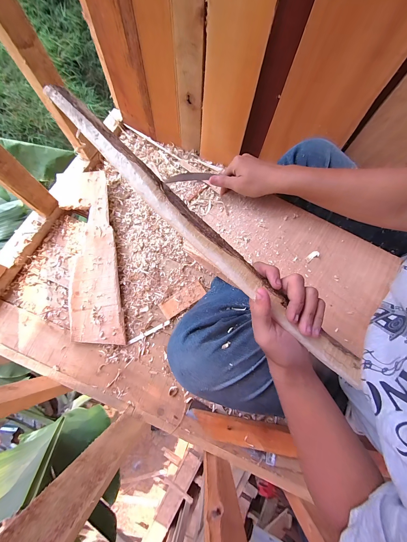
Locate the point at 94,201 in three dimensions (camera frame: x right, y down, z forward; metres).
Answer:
(-0.291, -0.187, 0.610)

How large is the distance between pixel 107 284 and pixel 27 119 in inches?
95.36

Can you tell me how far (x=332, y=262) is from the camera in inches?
15.23

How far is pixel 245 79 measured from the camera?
0.496 metres

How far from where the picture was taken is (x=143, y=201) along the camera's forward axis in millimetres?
655

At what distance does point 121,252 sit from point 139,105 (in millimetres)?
400

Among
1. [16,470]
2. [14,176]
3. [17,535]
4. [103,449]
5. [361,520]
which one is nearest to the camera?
[17,535]

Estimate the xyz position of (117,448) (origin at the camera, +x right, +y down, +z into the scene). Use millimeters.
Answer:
(-140, 287, 369)

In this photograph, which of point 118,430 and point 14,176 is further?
point 14,176

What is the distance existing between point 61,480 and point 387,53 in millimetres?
763

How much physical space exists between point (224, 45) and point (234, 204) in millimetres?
307

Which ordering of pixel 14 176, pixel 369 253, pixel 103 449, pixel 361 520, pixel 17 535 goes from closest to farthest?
pixel 17 535, pixel 361 520, pixel 103 449, pixel 369 253, pixel 14 176

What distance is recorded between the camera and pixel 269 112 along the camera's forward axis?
55.9cm

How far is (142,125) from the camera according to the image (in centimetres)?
67.7

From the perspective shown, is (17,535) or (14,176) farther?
(14,176)

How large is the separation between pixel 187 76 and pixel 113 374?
0.693 meters

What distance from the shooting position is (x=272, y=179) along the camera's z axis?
0.378m

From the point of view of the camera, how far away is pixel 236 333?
31.6cm

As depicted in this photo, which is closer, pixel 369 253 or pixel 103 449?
pixel 103 449

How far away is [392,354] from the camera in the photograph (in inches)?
10.12

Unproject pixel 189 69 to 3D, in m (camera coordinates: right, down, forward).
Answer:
(-0.031, -0.434, 0.490)

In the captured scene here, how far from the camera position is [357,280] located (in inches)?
14.65

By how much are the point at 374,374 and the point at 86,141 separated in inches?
30.84
